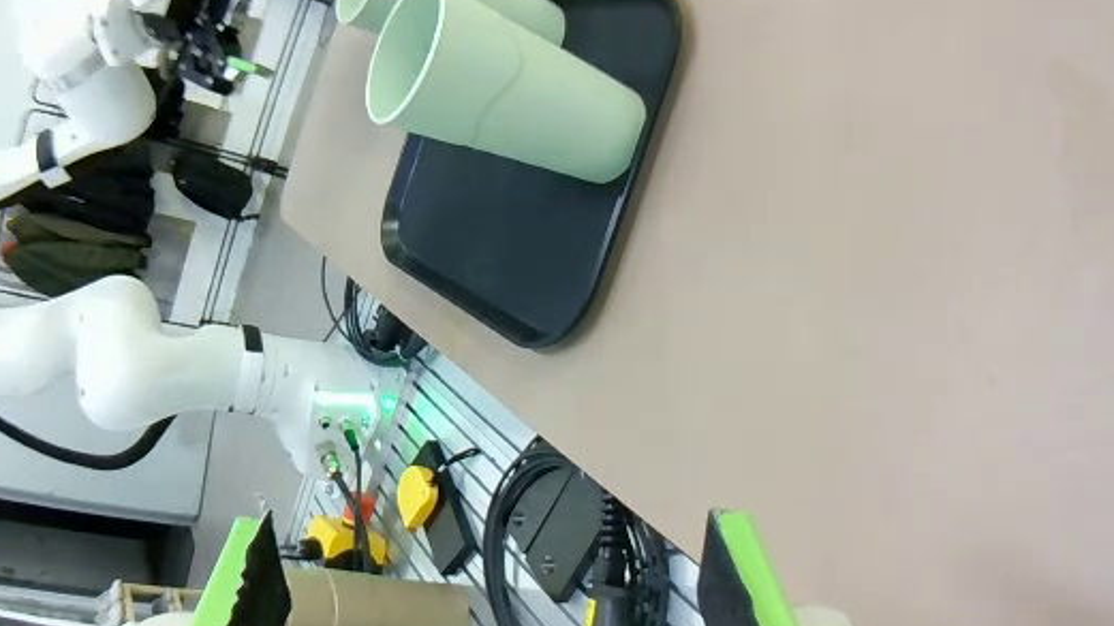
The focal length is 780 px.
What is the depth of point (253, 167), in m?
4.06
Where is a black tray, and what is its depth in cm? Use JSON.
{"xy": [507, 238], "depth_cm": 57.9}
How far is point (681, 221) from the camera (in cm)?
43.1
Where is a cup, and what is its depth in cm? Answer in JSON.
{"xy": [460, 77], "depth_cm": 39.1}
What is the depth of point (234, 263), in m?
4.23
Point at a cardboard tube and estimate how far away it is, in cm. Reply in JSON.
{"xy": [343, 607], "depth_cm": 69.0}
